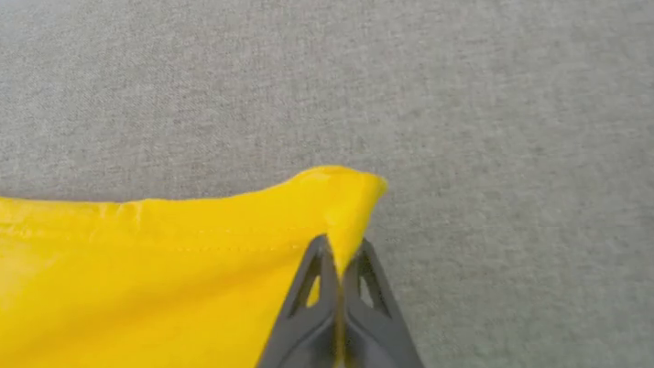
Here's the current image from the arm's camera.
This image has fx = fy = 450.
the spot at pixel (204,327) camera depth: 0.139 m
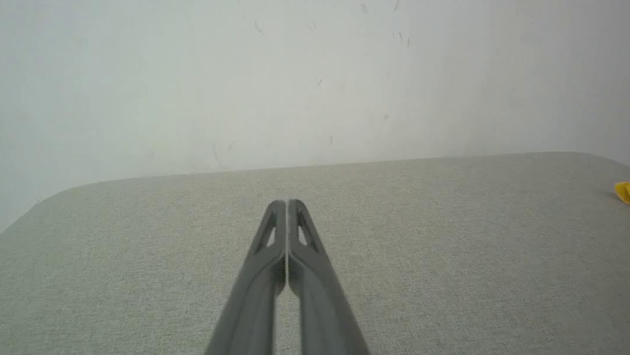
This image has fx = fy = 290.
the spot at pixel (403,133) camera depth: 0.692 m
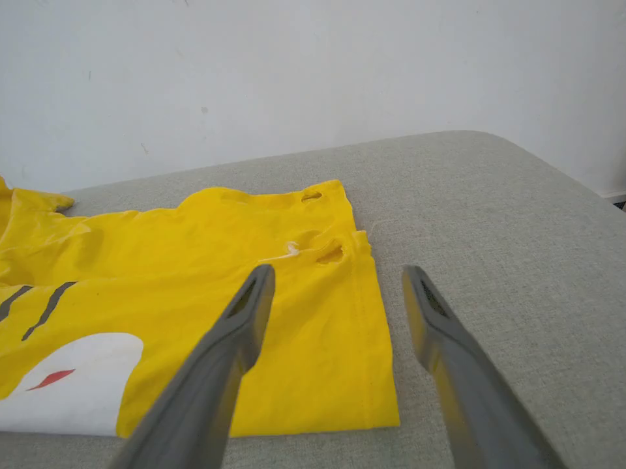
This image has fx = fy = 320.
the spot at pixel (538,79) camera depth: 0.551 m
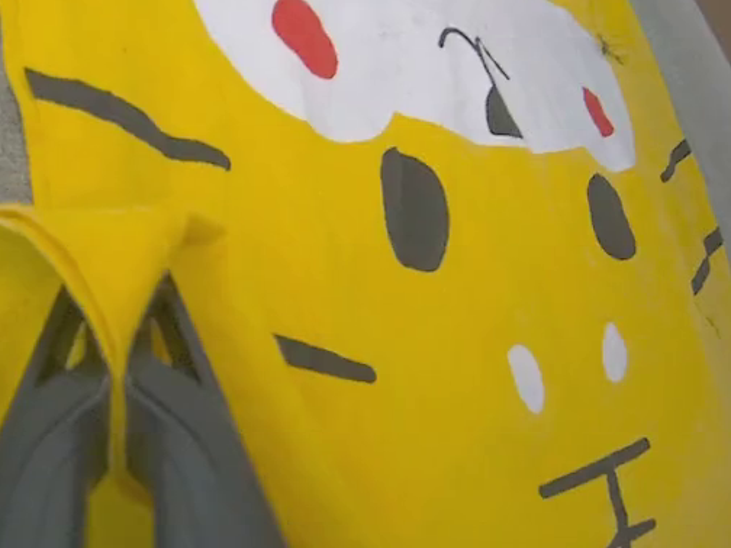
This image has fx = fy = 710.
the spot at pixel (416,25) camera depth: 0.232 m
